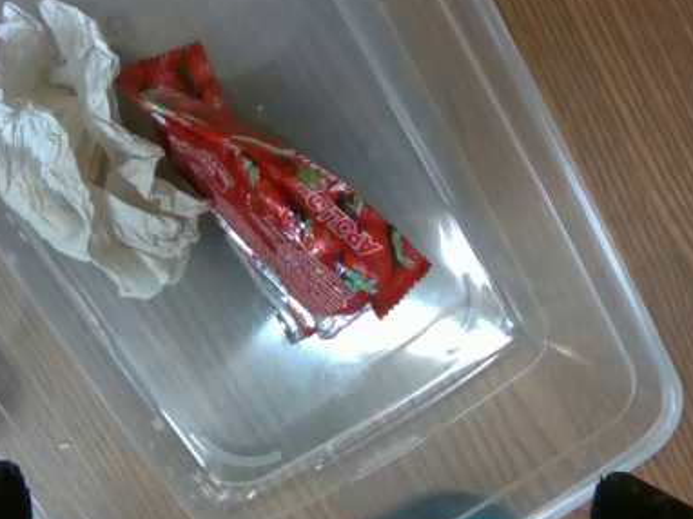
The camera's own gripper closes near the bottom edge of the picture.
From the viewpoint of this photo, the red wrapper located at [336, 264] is 224 millimeters away.
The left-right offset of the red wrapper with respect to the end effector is 9 millimeters to the right.
